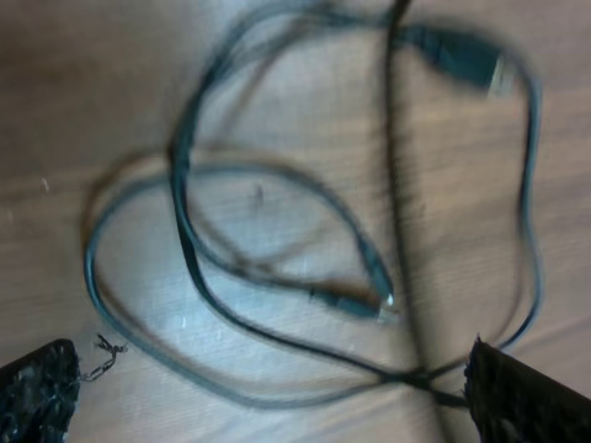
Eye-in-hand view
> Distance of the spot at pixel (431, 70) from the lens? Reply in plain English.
Measured from the camera, the spot at pixel (431, 70) is 6.8 in away.
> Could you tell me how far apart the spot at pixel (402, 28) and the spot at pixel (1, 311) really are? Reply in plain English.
The real-world distance between the spot at pixel (402, 28) and the spot at pixel (1, 311) is approximately 8.1 in.
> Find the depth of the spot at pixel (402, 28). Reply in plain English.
The depth of the spot at pixel (402, 28) is 6.3 in.
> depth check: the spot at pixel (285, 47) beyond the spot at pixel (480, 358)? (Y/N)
Y
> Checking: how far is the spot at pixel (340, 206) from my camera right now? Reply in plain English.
The spot at pixel (340, 206) is at a depth of 7.4 in.
